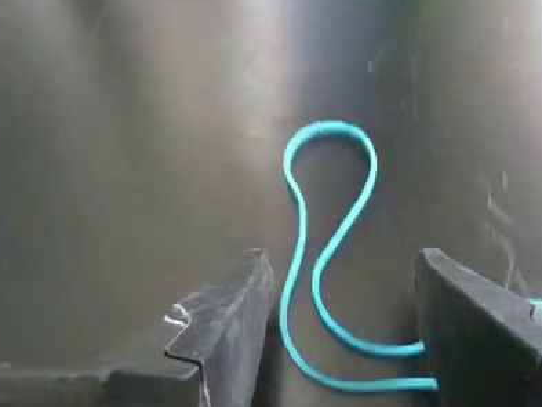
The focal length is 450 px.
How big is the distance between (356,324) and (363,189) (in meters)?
0.044

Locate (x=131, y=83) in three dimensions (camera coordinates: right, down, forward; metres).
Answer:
(-0.054, -0.047, 0.181)

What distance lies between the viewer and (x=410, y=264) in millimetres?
124

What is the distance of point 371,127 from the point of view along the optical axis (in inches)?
6.13

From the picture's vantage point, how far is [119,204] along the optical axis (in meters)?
0.146

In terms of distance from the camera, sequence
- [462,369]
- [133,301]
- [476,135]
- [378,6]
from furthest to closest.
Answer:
[378,6], [476,135], [133,301], [462,369]

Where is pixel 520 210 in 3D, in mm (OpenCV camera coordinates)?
(75, 2, 130)

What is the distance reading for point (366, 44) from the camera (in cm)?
18.4

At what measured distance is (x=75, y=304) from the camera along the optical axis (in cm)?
12.7

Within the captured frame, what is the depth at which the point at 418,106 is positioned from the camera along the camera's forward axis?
16.0 cm

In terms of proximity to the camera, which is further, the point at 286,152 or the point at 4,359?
the point at 286,152

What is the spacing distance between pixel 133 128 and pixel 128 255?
0.053 metres

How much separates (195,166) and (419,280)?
8.4cm

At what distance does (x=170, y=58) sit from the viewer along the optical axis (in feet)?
0.621

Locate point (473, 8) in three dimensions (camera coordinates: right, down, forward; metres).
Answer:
(0.091, -0.087, 0.194)

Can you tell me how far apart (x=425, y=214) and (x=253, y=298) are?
7.0cm

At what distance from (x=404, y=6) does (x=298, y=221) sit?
0.410 feet

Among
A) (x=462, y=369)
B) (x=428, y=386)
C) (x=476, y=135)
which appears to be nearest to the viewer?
(x=462, y=369)

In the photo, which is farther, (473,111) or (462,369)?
(473,111)

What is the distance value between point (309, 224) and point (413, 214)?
0.031m

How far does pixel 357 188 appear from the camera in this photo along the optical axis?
141 mm

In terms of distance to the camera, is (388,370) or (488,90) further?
(488,90)

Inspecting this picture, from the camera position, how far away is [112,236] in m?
0.139
